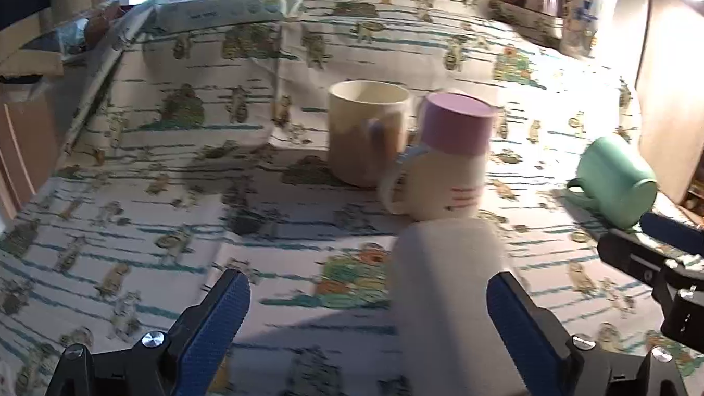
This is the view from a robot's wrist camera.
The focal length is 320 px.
If the white cup at [450, 306] were moved to exactly where the upturned pink-based mug at [445, 160] is, would it look bigger in the photo?
Answer: no
If this photo were rotated 180 degrees, which would then sit nearer the bottom edge, the upturned pink-based mug at [445, 160] or the white cup at [450, 306]?
Answer: the upturned pink-based mug
